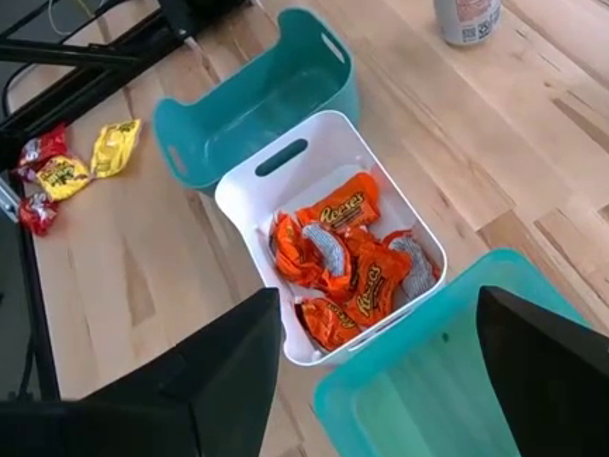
Question: If a line-scan sensor read this frame column by column starting from the right edge, which would it capture first, the silver can @ column 469, row 9 or the orange packet @ column 343, row 211?
Answer: the silver can

Question: If things can only be pushed leftward in the camera's view, which of the silver can @ column 469, row 9 or the orange packet @ column 343, row 211 should be pushed to widen the gap between them?
Answer: the orange packet

